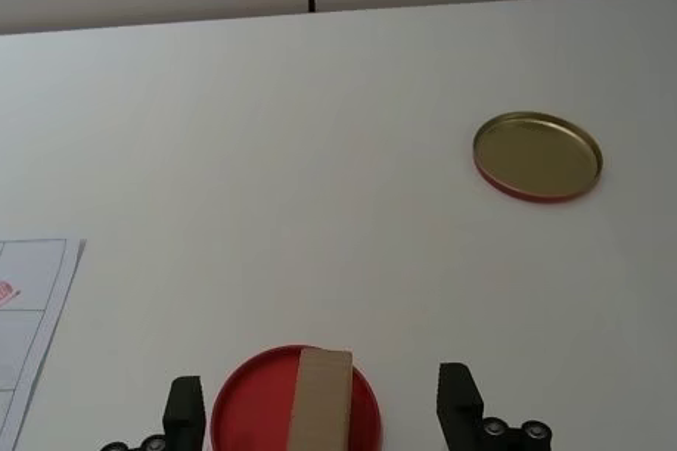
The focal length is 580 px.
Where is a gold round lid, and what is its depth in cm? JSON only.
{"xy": [537, 154], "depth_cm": 32.3}
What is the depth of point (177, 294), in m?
0.28
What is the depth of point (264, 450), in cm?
22.7
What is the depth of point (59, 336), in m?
0.27
